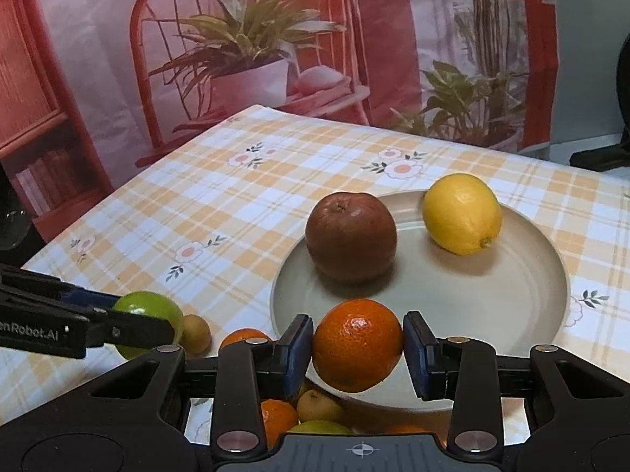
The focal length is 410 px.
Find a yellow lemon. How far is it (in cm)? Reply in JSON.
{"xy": [462, 212], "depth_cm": 27.3}
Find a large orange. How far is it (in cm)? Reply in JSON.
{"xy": [359, 337], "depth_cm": 13.2}
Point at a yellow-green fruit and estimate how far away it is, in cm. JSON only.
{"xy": [317, 422], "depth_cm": 17.5}
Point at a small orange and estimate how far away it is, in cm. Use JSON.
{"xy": [278, 415], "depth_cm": 18.9}
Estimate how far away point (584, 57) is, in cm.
115.6
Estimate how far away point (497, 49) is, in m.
0.794
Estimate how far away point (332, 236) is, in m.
0.266
